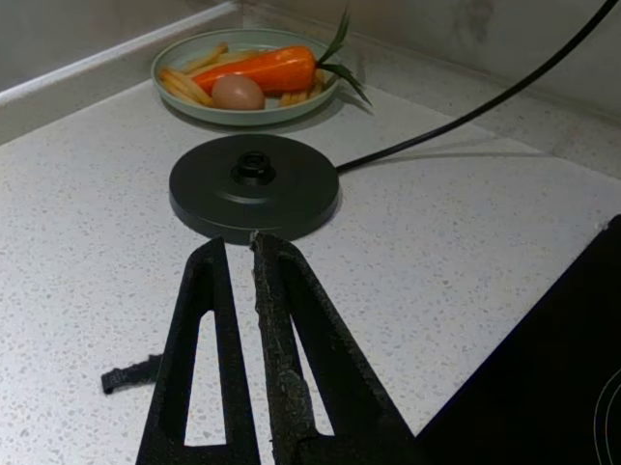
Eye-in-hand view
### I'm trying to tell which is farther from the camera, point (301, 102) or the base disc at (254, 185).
point (301, 102)

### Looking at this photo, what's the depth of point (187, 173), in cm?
52.5

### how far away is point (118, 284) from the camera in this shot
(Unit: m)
0.438

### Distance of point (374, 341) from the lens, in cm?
41.6

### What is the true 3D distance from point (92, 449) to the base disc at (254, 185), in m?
0.252

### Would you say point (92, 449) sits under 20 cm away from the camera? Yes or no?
No.

